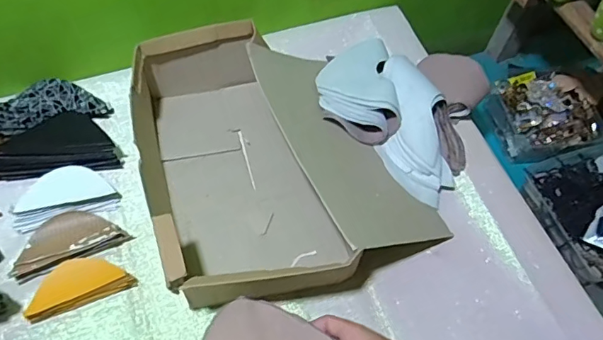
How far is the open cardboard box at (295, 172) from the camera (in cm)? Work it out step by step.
Edge pixels: (167, 289), (445, 222)
Physical size ≈ 36.5 cm
Size in pixels = sqrt((445 - 167)^2 + (289 - 222)^2) = 286 px
Focal length ≈ 500 px
Depth = focal length * physical size / size in pixels = 500 * 36.5 / 286 = 63.8 cm
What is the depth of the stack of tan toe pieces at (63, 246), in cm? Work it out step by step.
Edge pixels: (10, 276), (126, 231)
Physical size ≈ 14.8 cm
Size in pixels = sqrt((126 - 10)^2 + (276 - 231)^2) = 124 px
Depth = focal length * physical size / size in pixels = 500 * 14.8 / 124 = 59.7 cm
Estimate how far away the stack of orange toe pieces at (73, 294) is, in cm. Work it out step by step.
Edge pixels: (24, 317), (133, 276)
Physical size ≈ 13.3 cm
Size in pixels = sqrt((133 - 24)^2 + (317 - 276)^2) = 116 px
Depth = focal length * physical size / size in pixels = 500 * 13.3 / 116 = 57.3 cm
